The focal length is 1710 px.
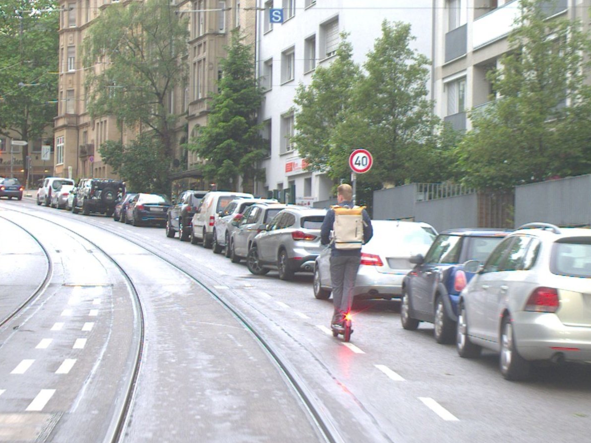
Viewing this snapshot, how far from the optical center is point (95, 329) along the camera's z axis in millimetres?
22059

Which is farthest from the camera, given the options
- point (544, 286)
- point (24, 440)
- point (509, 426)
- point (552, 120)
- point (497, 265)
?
point (552, 120)

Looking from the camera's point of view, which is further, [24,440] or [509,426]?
[509,426]

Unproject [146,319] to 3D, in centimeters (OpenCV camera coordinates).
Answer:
(-210, 137, 2392)

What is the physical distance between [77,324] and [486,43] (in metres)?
33.5

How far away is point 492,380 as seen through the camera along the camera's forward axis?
16.2 metres

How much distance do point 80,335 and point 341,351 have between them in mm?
3608

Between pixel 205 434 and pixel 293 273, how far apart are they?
26.2 m

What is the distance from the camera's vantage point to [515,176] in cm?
3707

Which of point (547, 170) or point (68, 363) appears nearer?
point (68, 363)

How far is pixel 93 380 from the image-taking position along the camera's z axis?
49.7 feet

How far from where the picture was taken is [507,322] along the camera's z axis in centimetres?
1669

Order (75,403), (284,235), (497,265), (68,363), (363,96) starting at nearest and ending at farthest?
(75,403) < (68,363) < (497,265) < (284,235) < (363,96)

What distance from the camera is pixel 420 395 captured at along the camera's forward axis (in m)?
14.7

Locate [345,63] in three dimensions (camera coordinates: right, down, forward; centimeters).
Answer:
(198, -625, 6787)

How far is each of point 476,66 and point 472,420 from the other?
4346cm

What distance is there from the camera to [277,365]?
17227mm

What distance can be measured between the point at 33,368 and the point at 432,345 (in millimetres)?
6083

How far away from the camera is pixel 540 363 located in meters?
15.9

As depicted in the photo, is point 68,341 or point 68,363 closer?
point 68,363

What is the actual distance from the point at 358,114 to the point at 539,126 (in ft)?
49.9

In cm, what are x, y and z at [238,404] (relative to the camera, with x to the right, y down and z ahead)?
(-45, 142, 1335)

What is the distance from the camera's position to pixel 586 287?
1526cm
